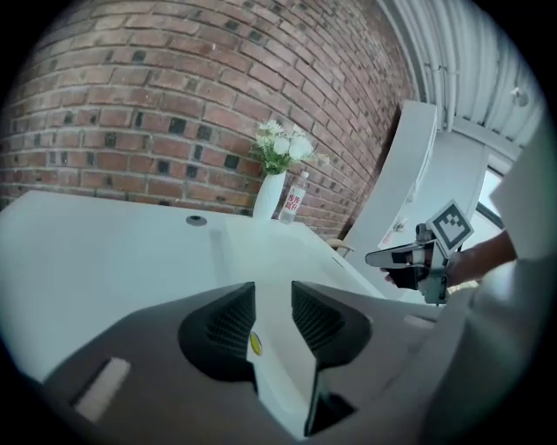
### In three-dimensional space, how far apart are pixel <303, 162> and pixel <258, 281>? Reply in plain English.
They're about 0.471 metres apart.

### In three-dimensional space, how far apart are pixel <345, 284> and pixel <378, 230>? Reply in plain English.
They're about 0.723 metres apart.

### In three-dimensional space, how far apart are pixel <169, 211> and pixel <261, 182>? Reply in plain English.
They're about 0.317 metres apart.

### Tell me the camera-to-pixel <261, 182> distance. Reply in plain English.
It's roughly 0.467 metres from the lens.

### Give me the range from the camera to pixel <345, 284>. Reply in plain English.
Its depth is about 0.331 metres.

